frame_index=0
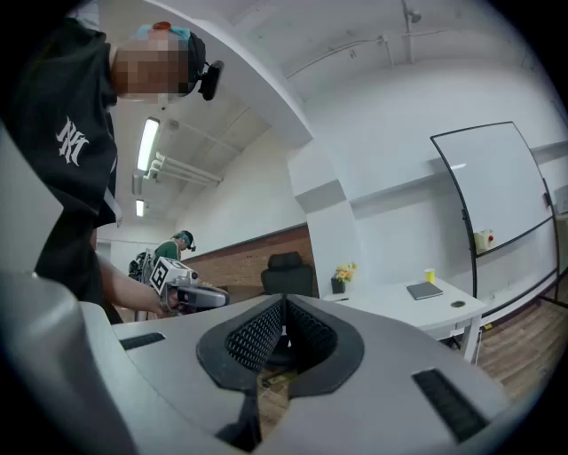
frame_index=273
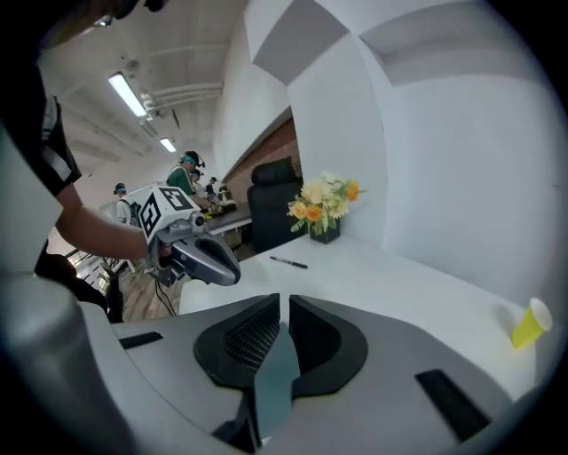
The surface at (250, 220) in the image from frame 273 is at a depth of four feet.
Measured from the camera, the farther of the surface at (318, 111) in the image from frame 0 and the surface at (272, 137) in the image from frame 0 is the surface at (272, 137) in the image from frame 0.
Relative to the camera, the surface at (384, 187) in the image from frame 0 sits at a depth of three feet.
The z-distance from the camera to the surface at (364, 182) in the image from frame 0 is three feet.
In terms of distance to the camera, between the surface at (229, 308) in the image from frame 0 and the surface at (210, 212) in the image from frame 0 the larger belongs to the surface at (210, 212) in the image from frame 0.
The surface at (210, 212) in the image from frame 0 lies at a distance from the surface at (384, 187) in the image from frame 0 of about nine feet.
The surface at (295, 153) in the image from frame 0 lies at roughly four feet from the camera.
